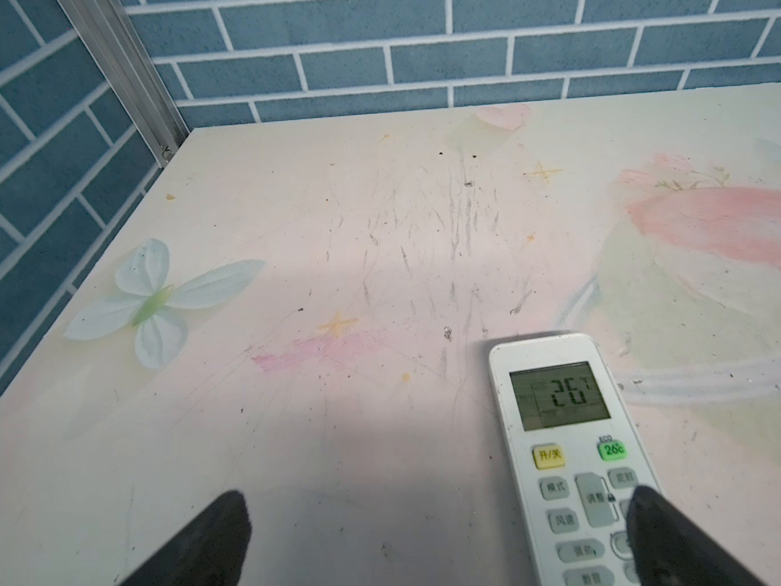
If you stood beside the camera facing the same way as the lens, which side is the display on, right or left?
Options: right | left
right
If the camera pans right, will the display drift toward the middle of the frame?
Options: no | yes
yes
